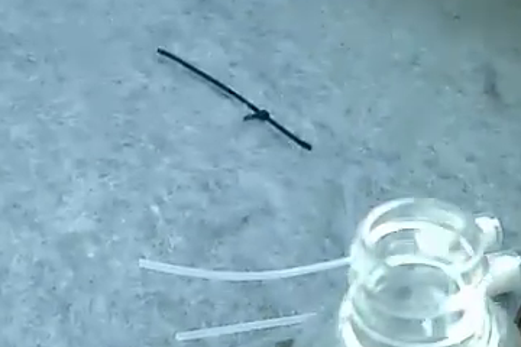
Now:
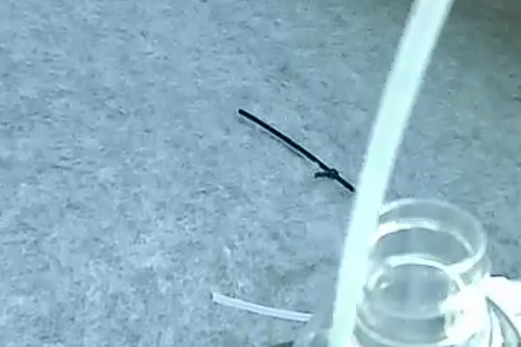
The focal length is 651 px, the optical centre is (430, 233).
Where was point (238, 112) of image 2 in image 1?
[157, 51]
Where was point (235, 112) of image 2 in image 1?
[154, 51]
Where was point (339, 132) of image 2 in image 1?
[268, 66]
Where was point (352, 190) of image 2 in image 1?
[285, 131]
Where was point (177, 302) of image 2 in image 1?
[107, 266]
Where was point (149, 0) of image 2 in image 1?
out of view
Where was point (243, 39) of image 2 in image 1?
out of view
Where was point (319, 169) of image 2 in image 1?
[248, 111]
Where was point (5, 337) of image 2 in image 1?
out of view
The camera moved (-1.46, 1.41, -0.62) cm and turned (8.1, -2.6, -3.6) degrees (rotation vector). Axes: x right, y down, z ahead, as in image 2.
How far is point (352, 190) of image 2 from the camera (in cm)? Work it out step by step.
In image 1: (285, 131)
Lens distortion: small
Without the rotation = (285, 131) rotated by (-8.1, 2.6, 3.6) degrees = (321, 217)
Shift in x = 321 - 352 = -31 px
Pixels from centre = 321 - 430 = -109 px
Depth = (focal length · move right - pixels from centre · move ahead) / shift = (651 · (-1.46) - (-109) · (-0.62)) / (-31) = (-950.46 - 67.58) / (-31) = -1018.04 / (-31) = 32.8 cm
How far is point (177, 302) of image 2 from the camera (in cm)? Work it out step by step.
In image 1: (107, 266)
Lens distortion: small
Without the rotation = (107, 266) rotated by (-8.1, 2.6, 3.6) degrees = (134, 338)
Shift in x = 134 - 177 = -43 px
Pixels from centre = 134 - 430 = -296 px
Depth = (focal length · move right - pixels from centre · move ahead) / shift = (651 · (-1.46) - (-296) · (-0.62)) / (-43) = (-950.46 - 183.52) / (-43) = -1133.98 / (-43) = 26.4 cm
